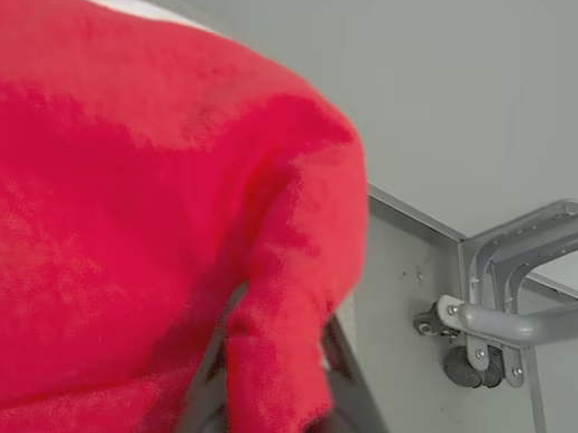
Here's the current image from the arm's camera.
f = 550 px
quick check: the spot at pixel x=348, y=16 or the spot at pixel x=455, y=343 closer to cam?
=> The spot at pixel x=348, y=16.
quick check: the spot at pixel x=436, y=55 or the spot at pixel x=516, y=318 closer to cam?
=> The spot at pixel x=436, y=55.
quick check: the spot at pixel x=452, y=181 or the spot at pixel x=461, y=272 closer to cam?
=> The spot at pixel x=452, y=181.
